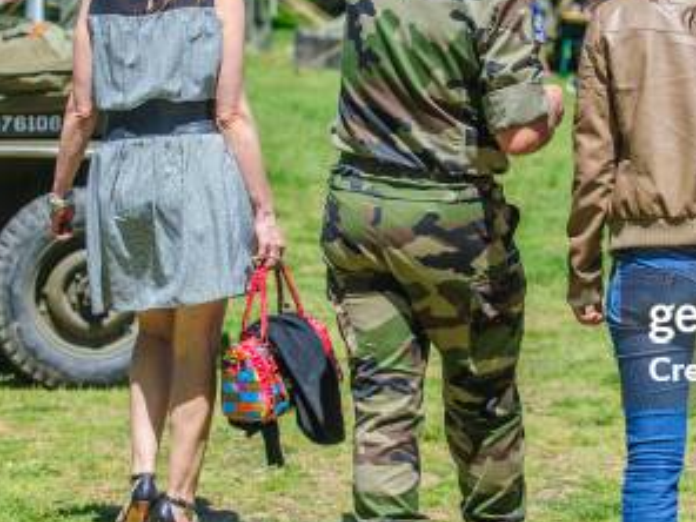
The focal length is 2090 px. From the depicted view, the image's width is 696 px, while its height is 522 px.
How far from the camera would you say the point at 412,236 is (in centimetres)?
501

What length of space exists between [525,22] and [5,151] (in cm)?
369

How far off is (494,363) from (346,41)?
0.88 m

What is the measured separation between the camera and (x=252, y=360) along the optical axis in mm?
5812

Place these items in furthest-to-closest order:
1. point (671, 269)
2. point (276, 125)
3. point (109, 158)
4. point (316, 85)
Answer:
point (316, 85)
point (276, 125)
point (109, 158)
point (671, 269)

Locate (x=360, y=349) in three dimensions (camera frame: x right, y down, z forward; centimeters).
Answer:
(3, 22, 513)

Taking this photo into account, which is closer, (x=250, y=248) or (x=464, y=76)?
(x=464, y=76)

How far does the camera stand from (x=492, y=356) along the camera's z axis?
5.20 meters

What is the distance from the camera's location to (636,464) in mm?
4820

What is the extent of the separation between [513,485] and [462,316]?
1.63 feet

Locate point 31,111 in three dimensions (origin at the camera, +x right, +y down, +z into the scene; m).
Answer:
(-1.24, -0.59, 8.29)

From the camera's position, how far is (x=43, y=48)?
8.25m

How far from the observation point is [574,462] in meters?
7.26

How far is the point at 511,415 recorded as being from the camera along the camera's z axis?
530 cm

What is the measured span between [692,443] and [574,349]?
1.84 metres

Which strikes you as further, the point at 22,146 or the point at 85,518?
the point at 22,146

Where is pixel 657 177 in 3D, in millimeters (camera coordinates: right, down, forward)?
(702, -189, 4713)

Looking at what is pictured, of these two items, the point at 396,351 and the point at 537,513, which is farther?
the point at 537,513

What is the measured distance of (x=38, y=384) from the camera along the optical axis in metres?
8.58

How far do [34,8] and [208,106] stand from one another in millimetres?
20825

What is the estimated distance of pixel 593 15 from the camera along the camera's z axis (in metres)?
4.83

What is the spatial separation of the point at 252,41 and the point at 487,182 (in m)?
25.0

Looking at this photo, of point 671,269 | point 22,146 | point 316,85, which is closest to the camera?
point 671,269
